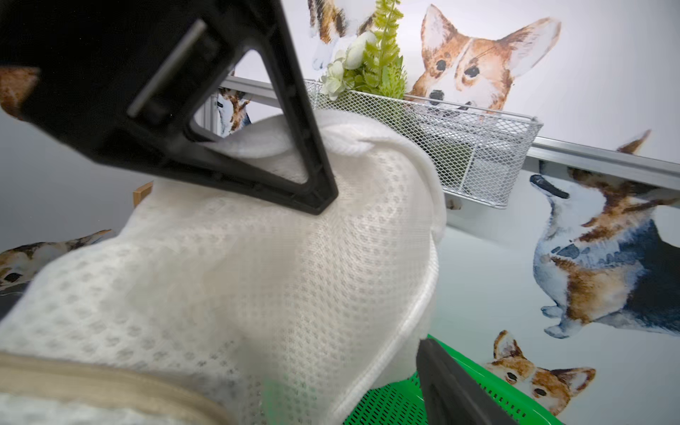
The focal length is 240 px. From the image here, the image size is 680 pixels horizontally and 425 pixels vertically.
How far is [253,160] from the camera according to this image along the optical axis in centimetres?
9.1

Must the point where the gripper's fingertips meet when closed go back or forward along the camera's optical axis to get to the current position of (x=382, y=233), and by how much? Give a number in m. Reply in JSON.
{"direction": "forward", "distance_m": 0.024}

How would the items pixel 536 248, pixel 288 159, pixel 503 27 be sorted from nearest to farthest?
pixel 288 159
pixel 503 27
pixel 536 248

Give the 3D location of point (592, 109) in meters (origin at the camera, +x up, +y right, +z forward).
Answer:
(0.149, 0.397, 0.359)

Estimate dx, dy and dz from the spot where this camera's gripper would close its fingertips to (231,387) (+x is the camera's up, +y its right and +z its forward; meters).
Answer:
(-0.014, -0.040, 0.001)

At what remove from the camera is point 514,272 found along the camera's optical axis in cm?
45.2

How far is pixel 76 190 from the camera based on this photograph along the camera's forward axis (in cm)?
53.5

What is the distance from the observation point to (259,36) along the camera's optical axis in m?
0.067

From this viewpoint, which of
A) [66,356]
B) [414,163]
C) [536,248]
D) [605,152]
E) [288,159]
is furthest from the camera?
[536,248]

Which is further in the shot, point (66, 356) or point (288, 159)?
point (288, 159)

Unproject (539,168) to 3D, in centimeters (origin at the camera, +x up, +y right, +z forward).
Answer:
(7.5, 35.6, 40.2)

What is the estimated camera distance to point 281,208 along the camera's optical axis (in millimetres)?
103

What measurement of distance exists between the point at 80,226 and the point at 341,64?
0.690 m

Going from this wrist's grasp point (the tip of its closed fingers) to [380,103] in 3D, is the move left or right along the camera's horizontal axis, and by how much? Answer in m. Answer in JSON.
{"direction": "right", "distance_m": 0.077}

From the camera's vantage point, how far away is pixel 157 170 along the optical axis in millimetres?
71

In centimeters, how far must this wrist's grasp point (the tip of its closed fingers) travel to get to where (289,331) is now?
2.8

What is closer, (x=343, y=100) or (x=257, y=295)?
(x=257, y=295)

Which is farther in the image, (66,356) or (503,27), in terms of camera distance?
(503,27)

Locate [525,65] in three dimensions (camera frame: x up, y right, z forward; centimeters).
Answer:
(22.6, 31.7, 38.5)

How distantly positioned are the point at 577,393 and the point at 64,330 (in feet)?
2.324

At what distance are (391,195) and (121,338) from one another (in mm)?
113

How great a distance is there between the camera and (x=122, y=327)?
0.230 ft

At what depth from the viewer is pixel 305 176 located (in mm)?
104

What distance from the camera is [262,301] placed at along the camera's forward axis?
0.109 metres

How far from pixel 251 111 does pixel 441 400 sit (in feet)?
2.366

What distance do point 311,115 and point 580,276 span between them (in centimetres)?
55.5

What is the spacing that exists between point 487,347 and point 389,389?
247mm
